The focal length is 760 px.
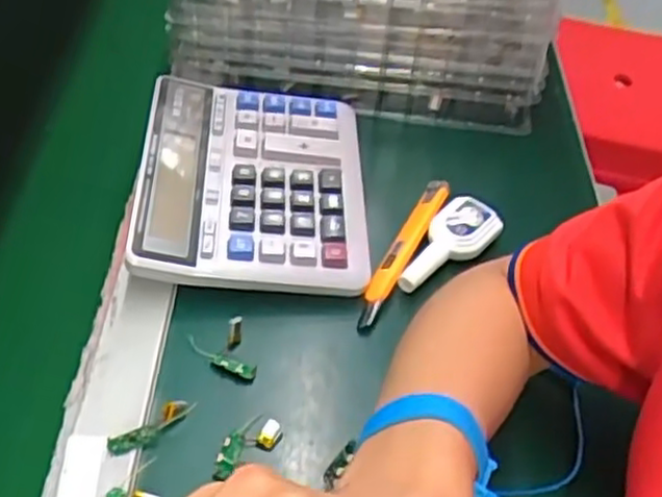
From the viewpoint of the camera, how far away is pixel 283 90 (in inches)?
24.42

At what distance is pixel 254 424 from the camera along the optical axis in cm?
43.8

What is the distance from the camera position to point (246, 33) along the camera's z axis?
1.928 feet

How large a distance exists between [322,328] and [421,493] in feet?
0.79

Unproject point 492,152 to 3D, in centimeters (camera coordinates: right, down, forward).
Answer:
(13.3, -7.9, 63.5)

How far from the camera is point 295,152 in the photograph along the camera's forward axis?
547 millimetres

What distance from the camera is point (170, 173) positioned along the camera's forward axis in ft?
2.37

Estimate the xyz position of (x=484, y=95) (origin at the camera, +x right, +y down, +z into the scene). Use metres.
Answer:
(0.120, -0.120, 0.602)

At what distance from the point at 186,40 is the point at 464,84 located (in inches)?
8.70

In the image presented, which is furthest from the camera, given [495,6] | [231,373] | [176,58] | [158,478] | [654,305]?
[176,58]

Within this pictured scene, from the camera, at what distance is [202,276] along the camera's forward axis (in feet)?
1.57

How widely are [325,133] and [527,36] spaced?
6.50 inches

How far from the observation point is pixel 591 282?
351 millimetres

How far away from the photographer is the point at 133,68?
2.330 feet

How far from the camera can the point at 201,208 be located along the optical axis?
1.655 ft

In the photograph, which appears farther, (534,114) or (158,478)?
(534,114)

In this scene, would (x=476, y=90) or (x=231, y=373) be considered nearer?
(x=231, y=373)

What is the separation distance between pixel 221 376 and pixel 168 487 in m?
0.07

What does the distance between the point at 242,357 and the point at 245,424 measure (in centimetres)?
4.4

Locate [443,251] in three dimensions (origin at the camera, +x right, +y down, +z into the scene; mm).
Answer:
(75, 2, 512)

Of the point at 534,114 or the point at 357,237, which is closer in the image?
the point at 357,237

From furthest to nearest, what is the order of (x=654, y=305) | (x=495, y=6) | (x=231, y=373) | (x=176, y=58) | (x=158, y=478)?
(x=176, y=58)
(x=495, y=6)
(x=231, y=373)
(x=158, y=478)
(x=654, y=305)

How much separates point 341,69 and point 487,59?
112 mm
